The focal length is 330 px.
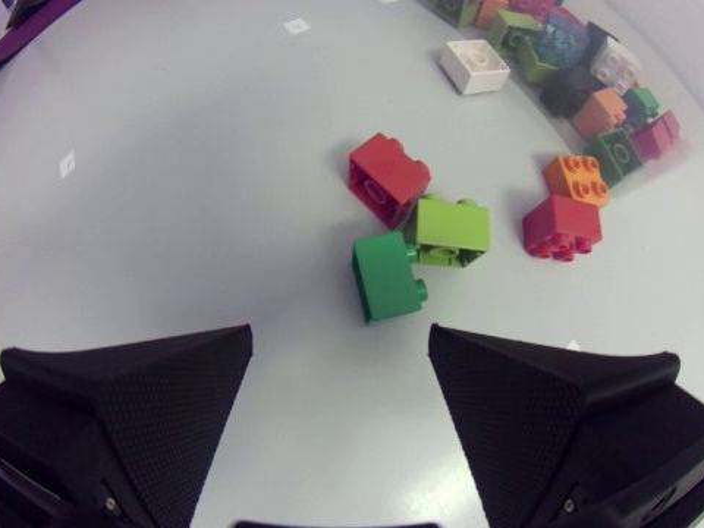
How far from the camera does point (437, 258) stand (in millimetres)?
155

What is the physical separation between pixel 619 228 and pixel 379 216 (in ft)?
0.54

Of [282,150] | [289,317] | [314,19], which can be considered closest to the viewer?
[289,317]

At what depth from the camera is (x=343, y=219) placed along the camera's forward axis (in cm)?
16.2

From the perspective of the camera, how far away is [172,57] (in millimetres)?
191

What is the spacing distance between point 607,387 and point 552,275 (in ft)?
0.45

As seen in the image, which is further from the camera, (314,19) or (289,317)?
(314,19)

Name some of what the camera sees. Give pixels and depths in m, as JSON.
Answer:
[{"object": "dark green brick", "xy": [389, 275], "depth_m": 0.124}, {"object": "lime brick", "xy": [451, 228], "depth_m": 0.129}, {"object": "orange brick", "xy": [575, 178], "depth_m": 0.151}, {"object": "red brick", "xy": [389, 175], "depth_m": 0.133}]

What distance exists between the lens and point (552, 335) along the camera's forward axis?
0.15 meters

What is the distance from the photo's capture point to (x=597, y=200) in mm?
148

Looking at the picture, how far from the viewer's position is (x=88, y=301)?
0.481 ft

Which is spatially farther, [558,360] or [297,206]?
[297,206]

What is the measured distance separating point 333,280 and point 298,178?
0.06 metres

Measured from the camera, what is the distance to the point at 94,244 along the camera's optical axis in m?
0.15

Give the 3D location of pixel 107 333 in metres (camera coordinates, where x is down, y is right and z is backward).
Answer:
(0.040, -0.132, -0.143)

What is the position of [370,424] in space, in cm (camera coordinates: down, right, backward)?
(7.3, 0.9, -13.9)

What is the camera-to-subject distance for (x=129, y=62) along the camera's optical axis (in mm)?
192

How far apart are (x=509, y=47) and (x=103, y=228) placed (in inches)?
11.07
